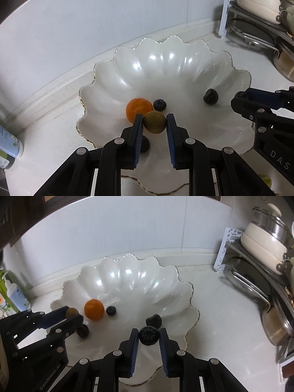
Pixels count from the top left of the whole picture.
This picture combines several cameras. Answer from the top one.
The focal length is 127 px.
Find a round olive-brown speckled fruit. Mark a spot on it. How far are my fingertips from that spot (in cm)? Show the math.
Where the fingertips would meet: pixel (153, 118), depth ≈ 13.1 cm
Round olive-brown speckled fruit: pixel (155, 122), depth ≈ 11.0 cm
Ahead = object depth - fingertip depth = 11.0 - 13.1 = -2.1 cm
Right of the fingertips ≈ 0.1 cm
Down from the fingertips ≈ -0.1 cm
Straight-line distance = sqrt(ahead^2 + right^2 + down^2) = sqrt((-2.1)^2 + 0.1^2 + (-0.1)^2) = 2.1 cm
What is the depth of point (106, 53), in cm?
27.0
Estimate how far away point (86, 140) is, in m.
0.132
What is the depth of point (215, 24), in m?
0.409
